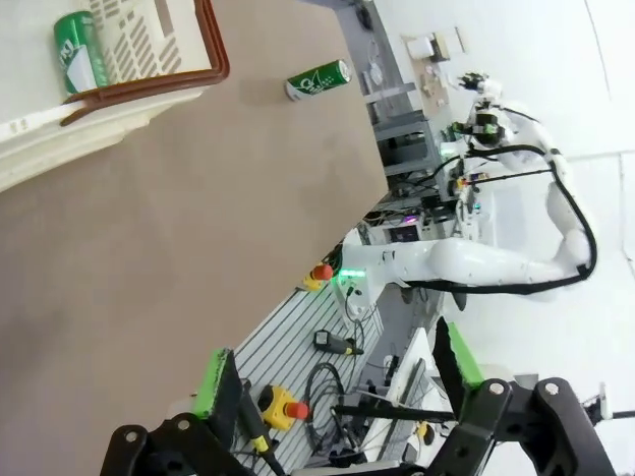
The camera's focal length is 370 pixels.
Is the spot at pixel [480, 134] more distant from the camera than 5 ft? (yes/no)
No.
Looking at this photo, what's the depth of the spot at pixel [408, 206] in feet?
Looks like 9.1 ft.
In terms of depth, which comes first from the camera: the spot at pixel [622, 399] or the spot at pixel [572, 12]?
Going with the spot at pixel [622, 399].
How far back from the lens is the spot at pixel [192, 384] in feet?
The spot at pixel [192, 384] sits about 1.5 ft away.
